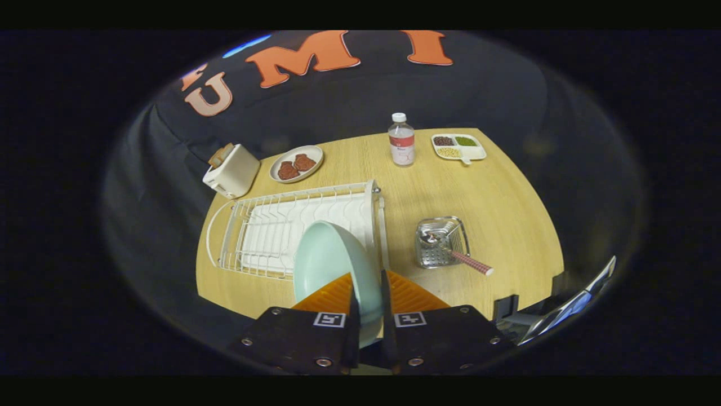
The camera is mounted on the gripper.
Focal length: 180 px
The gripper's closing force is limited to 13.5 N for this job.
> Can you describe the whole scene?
A gripper with orange fingers holds a pale green bowl at a light wooden table. On the table are a white dish rack, a cream toaster with bread in it, a plate of brown food, a bottle, a divided tray of small foods and a metal container with a utensil in it. Behind the table is a dark backdrop with large orange letters.
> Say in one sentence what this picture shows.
A gripper holds a pale green bowl by a white dish rack on a table, with a toaster, a plate of food, a bottle and other kitchen items around it.
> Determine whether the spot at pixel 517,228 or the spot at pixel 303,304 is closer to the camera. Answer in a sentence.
The spot at pixel 303,304 is in front.
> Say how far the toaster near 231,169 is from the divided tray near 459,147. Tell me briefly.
Estimated: 74.3 centimetres.
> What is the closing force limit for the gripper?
13.5 N
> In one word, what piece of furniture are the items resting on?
Table
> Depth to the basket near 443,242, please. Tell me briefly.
Close to 34.2 centimetres.
